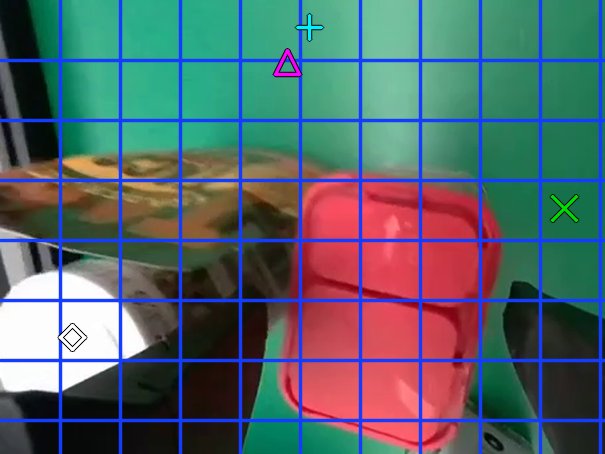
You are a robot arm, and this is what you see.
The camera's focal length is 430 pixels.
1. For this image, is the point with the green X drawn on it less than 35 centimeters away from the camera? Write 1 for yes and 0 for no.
1
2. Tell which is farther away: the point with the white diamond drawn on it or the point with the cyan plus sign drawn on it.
the point with the cyan plus sign drawn on it
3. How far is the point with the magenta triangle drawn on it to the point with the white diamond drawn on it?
about 13.5 centimeters
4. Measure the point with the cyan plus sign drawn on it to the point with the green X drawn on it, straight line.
about 12.4 centimeters
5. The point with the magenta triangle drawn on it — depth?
about 18.3 centimeters
